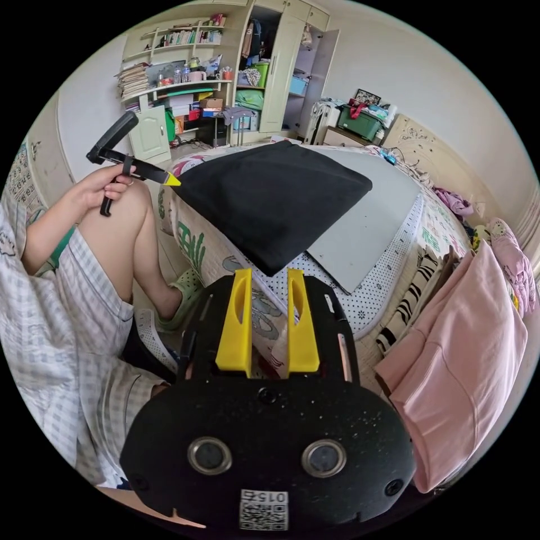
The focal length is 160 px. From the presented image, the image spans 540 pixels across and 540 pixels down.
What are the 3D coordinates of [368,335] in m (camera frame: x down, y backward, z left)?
(0.110, -0.237, -0.177)

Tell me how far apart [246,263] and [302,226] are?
0.411 feet

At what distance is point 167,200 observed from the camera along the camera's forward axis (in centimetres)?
43.4

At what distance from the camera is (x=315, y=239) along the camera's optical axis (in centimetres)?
27.8

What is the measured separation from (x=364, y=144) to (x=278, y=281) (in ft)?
9.358

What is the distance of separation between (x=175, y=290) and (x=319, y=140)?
10.594 feet

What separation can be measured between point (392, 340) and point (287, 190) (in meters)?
0.382

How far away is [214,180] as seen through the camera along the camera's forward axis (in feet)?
1.113

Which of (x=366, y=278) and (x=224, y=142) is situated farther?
(x=224, y=142)

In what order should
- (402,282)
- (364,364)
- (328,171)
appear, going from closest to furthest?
(364,364) < (402,282) < (328,171)

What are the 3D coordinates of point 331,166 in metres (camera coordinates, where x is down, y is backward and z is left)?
(-0.380, -0.460, -0.221)

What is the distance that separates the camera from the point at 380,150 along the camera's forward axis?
5.086 feet

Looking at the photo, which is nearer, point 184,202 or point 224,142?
point 184,202

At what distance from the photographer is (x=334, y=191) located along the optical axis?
36.6 centimetres

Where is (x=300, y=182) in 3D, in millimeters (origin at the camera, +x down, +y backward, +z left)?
(-234, -361, -80)

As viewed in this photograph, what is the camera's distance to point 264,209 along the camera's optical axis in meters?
0.297

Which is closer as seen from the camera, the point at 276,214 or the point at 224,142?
the point at 276,214

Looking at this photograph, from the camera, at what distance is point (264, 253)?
0.251 meters

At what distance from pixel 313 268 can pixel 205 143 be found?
3.486 m

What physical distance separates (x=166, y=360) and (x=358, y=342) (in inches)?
20.17

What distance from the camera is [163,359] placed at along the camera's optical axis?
1.234 ft

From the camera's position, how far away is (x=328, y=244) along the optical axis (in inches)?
11.78

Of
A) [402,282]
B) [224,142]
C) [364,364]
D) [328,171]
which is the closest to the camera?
[364,364]
